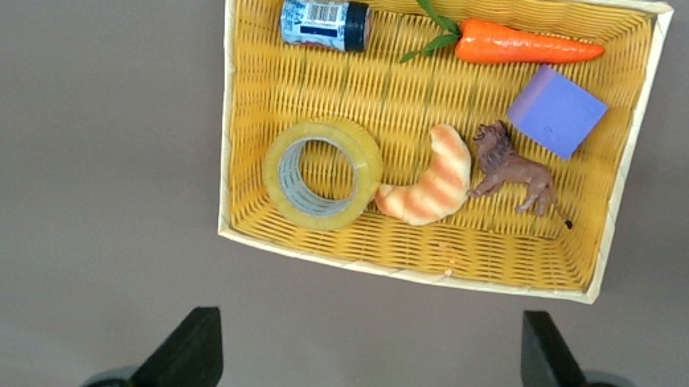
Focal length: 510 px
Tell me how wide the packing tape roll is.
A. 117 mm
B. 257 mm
A

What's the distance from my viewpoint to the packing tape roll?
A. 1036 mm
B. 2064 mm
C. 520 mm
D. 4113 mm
C

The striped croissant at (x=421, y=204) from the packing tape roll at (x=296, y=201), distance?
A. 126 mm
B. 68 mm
A

